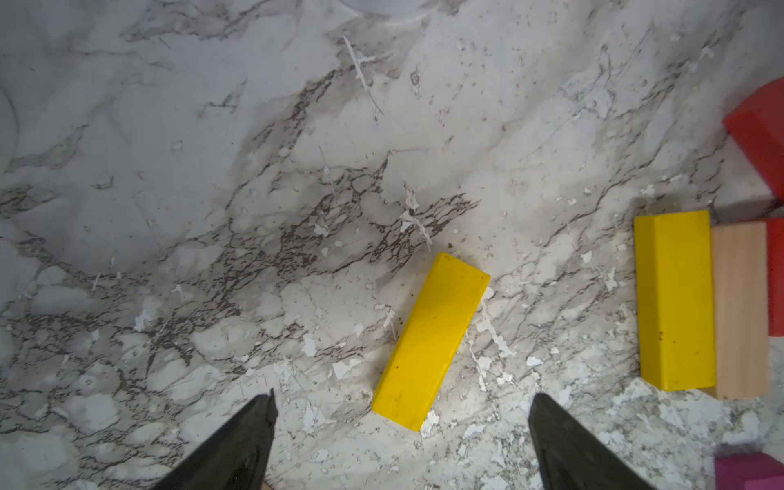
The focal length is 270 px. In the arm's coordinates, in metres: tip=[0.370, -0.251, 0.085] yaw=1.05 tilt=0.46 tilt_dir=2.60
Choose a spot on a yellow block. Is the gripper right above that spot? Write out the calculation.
Yellow block: at (455, 283)
Going straight down, the gripper lands at: (394, 347)
Error right in the image ≈ 0.033 m
Error up in the image ≈ 0.033 m
Image right, in the arm's axes = (cos(yaw), sin(yaw)) = (cos(1.05), sin(1.05)) = (0.498, 0.867)
Image up, in the arm's axes = (-sin(yaw), cos(yaw)) = (-0.867, 0.498)
Move = error right * image right + error up * image up = 0.033 * (0.498, 0.867) + 0.033 * (-0.867, 0.498) = (-0.012, 0.045) m
Goal = tip + move = (0.370, -0.251) + (-0.012, 0.045) = (0.358, -0.206) m
Length of the move = sqrt((-0.012)^2 + 0.045^2) = 0.047 m
Lined up (within 0.02 m)? 0.047 >= 0.02, so no
